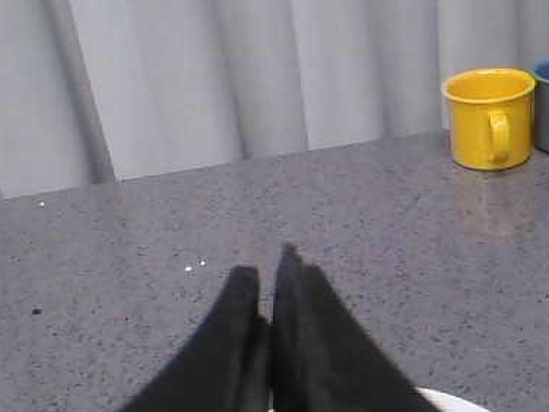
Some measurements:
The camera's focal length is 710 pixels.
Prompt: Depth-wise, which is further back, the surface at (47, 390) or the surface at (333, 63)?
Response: That would be the surface at (333, 63).

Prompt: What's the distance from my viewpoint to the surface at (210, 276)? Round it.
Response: Roughly 54 centimeters.

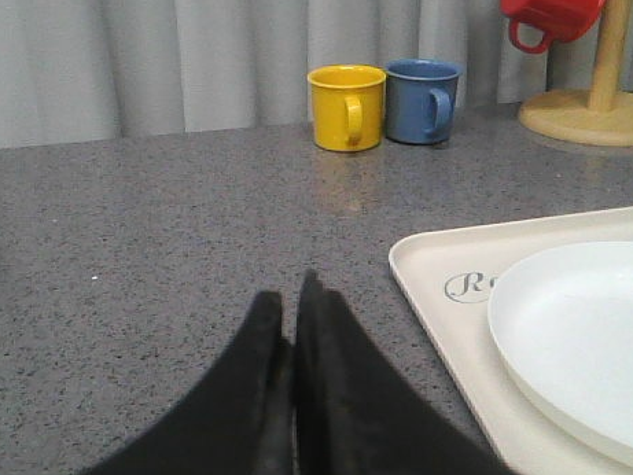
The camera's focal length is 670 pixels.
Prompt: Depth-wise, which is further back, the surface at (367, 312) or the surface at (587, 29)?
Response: That would be the surface at (587, 29).

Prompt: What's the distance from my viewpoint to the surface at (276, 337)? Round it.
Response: Roughly 10 centimeters.

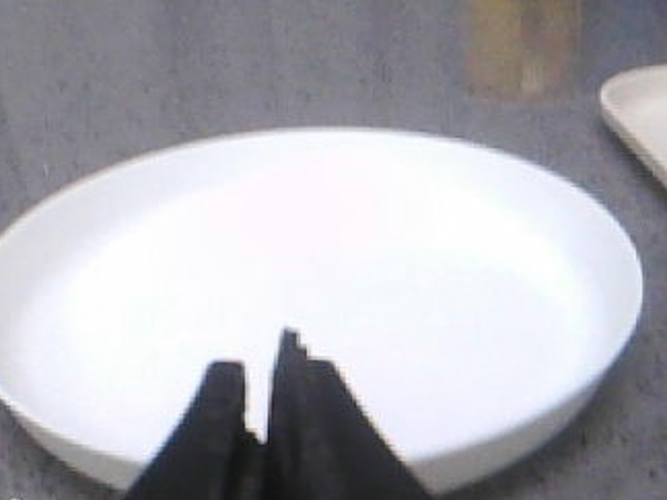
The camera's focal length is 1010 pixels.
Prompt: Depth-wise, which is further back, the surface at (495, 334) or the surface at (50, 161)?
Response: That would be the surface at (50, 161).

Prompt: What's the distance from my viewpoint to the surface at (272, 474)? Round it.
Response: Roughly 11 centimeters.

